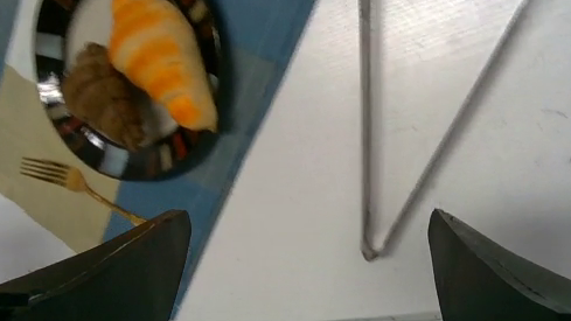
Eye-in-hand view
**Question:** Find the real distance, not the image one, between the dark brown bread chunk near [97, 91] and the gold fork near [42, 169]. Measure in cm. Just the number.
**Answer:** 19.1

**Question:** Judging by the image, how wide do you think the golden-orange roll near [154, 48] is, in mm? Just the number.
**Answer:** 65

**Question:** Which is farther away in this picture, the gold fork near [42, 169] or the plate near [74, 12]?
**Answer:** gold fork

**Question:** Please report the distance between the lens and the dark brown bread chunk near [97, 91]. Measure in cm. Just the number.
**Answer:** 38.7

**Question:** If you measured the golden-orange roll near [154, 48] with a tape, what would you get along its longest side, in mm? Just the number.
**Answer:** 120

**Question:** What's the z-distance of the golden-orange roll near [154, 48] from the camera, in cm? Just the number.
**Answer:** 36.6

